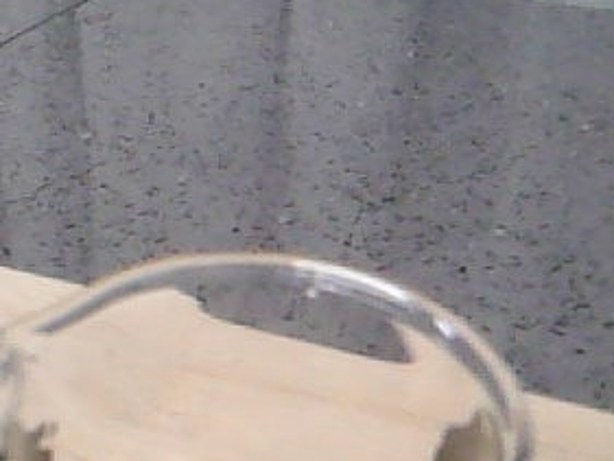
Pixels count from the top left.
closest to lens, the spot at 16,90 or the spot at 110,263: spot at 110,263
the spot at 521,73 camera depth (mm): 391
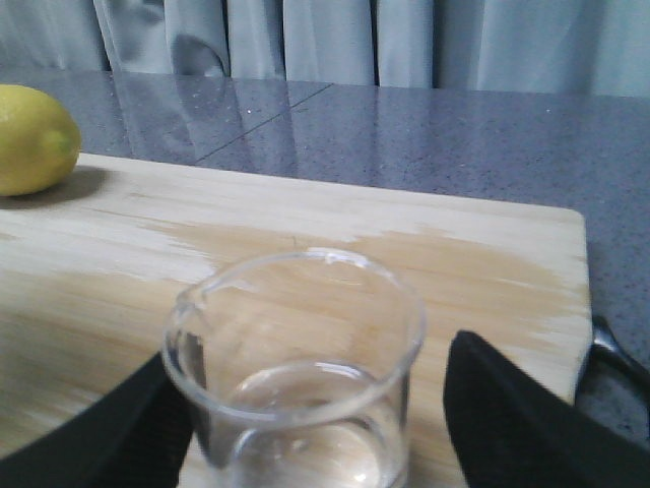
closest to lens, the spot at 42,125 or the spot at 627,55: spot at 42,125
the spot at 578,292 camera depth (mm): 190
